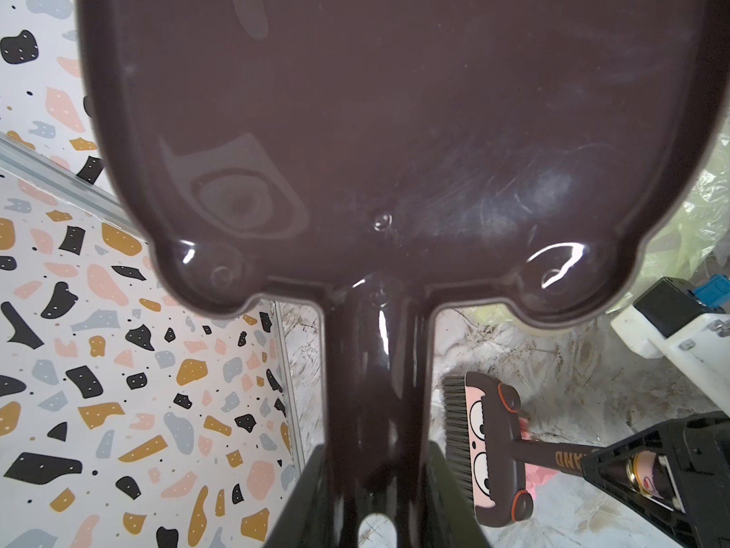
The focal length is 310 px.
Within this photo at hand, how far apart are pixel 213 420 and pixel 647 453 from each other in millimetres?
554

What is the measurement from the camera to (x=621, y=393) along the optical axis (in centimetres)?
32.4

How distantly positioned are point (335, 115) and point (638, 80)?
2.89 inches

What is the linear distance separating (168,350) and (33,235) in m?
0.233

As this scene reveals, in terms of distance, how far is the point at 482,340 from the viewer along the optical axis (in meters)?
0.432

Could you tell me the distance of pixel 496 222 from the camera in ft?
0.260

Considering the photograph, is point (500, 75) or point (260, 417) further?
point (260, 417)

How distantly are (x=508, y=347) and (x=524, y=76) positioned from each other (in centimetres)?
39.4

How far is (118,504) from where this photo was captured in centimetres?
35.7

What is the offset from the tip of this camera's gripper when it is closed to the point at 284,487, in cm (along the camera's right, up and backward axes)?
(-14.5, -30.0, -44.6)

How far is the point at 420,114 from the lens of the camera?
77 millimetres

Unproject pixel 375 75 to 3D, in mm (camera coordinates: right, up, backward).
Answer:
(3, 43, -75)

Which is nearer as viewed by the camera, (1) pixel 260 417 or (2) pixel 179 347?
(2) pixel 179 347

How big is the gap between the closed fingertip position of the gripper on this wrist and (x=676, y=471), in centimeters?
19.2

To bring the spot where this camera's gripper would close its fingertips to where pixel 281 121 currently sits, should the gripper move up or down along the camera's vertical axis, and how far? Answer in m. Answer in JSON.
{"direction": "up", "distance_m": 0.090}

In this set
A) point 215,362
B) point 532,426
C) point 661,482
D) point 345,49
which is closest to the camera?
point 345,49

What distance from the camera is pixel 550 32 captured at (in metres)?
0.073

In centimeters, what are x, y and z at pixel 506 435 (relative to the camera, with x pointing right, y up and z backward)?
(14.7, -15.7, -30.8)

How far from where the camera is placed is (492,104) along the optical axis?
0.250ft

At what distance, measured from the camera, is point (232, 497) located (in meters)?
0.459

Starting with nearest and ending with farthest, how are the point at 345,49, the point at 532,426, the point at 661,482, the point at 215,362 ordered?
the point at 345,49, the point at 661,482, the point at 532,426, the point at 215,362

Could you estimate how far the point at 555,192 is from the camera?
0.078 m

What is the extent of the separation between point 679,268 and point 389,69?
0.231 m

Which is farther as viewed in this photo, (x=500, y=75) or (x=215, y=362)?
(x=215, y=362)

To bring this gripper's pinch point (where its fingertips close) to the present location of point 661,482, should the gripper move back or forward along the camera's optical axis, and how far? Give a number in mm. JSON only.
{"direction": "forward", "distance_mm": 86}

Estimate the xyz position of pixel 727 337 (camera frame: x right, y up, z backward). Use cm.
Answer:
(21.2, -3.5, -17.2)

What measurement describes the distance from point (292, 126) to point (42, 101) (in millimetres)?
607
